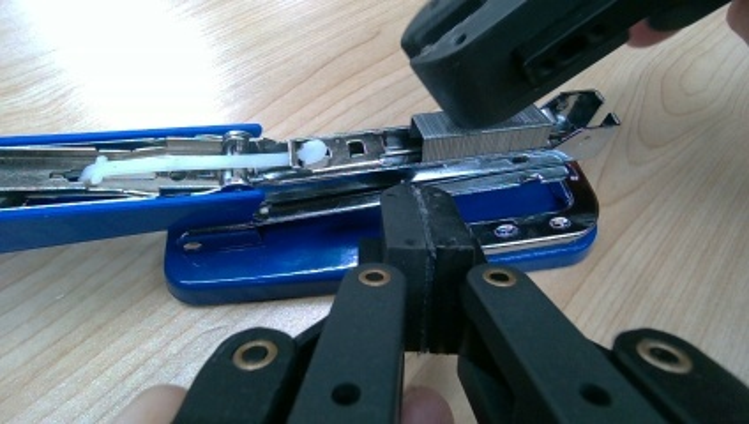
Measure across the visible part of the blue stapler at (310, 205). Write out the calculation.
Real span ~ 4.4 cm
Edges: (305, 138), (317, 294)
Span in pixels = sqrt((317 - 305)**2 + (294 - 138)**2) = 156 px
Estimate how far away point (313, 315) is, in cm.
11.0
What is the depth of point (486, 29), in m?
0.079
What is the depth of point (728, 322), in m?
0.119
